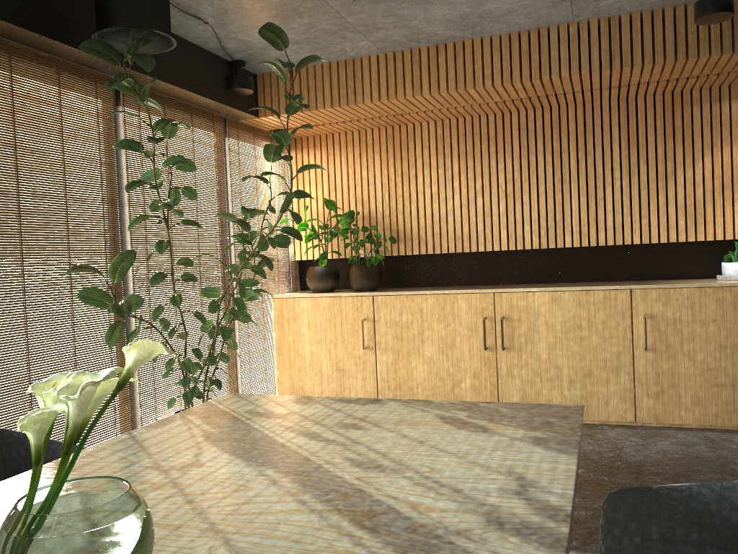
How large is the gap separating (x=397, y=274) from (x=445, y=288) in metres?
0.77

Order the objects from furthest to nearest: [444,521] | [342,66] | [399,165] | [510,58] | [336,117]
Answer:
1. [399,165]
2. [336,117]
3. [342,66]
4. [510,58]
5. [444,521]

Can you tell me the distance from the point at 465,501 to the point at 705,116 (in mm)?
5546

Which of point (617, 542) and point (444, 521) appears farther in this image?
point (617, 542)

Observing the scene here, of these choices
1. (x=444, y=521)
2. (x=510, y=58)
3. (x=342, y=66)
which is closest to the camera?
(x=444, y=521)

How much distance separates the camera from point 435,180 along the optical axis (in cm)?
691

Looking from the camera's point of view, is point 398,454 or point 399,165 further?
point 399,165

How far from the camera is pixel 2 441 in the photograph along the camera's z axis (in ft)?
9.49

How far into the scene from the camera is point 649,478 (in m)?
4.44

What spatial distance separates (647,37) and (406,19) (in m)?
1.94

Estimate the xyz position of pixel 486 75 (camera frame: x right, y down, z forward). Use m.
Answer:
(1.02, -1.75, 5.56)

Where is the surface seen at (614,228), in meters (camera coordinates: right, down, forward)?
(2.50, -0.49, 6.50)

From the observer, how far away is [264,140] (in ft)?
22.8

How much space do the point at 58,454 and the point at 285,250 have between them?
464cm

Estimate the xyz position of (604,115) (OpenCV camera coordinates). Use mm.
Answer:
(2320, -1595, 6302)

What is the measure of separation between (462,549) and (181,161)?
3.54 meters

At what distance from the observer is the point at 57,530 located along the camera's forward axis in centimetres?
117

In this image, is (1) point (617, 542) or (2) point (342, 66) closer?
(1) point (617, 542)

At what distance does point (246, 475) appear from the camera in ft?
6.84

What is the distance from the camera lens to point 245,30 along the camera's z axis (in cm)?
514

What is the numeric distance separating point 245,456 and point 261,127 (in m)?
5.06

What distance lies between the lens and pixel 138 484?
6.70ft

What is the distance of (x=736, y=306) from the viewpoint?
214 inches
